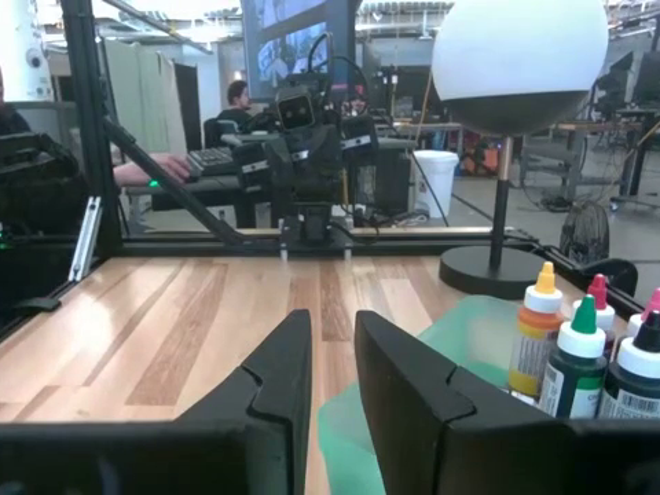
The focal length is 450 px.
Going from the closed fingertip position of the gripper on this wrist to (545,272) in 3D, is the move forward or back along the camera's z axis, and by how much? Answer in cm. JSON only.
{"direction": "forward", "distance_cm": 27.6}

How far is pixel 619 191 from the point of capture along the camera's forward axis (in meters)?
4.738

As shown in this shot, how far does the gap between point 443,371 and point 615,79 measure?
5.602 metres

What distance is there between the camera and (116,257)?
75.9 centimetres

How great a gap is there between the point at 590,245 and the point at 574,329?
2.406m

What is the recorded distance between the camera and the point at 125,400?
38.3 centimetres

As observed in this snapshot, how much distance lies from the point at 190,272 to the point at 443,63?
1.535 ft

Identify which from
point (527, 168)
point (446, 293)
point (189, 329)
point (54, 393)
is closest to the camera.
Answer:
point (54, 393)

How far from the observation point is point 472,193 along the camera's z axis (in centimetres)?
511.0

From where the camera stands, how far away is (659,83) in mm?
4344

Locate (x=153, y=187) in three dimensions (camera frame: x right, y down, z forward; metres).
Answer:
(-0.433, -0.146, 1.057)

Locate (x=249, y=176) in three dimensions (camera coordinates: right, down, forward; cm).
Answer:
(-10.9, -9.5, 59.3)

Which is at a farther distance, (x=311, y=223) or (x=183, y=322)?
(x=311, y=223)

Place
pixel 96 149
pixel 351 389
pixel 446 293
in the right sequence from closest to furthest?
pixel 351 389, pixel 446 293, pixel 96 149

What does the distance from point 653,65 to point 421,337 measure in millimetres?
5221

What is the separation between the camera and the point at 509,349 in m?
0.444

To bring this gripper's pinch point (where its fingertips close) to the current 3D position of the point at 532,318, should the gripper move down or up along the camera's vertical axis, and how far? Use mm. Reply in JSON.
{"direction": "down", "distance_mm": 40}

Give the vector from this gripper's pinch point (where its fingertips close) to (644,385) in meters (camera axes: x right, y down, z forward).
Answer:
(0.197, 0.068, 0.188)

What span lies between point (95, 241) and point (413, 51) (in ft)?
14.180

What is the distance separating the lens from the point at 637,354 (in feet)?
0.986

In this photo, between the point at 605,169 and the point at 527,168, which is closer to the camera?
the point at 605,169

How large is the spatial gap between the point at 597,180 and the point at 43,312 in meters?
5.414

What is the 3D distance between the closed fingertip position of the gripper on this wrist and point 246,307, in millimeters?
483

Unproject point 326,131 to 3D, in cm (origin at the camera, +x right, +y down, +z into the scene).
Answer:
(-0.6, -14.5, 56.1)

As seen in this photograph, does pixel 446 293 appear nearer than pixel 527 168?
Yes

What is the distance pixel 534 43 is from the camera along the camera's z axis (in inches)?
20.65

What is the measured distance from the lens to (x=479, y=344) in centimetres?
45.6
